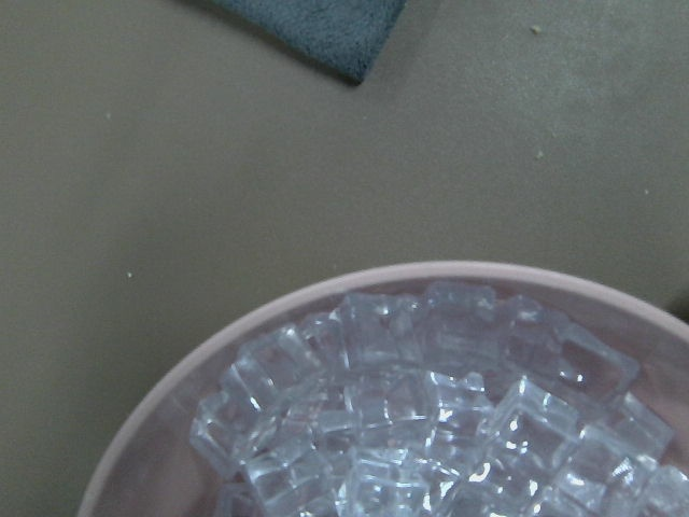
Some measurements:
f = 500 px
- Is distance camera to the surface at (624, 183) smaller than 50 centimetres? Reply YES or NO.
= YES
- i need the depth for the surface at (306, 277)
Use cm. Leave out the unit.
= 21.5
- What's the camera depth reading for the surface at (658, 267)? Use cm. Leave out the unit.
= 20.8
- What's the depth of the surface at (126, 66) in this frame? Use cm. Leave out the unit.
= 21.1
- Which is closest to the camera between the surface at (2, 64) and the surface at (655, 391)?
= surface at (655, 391)
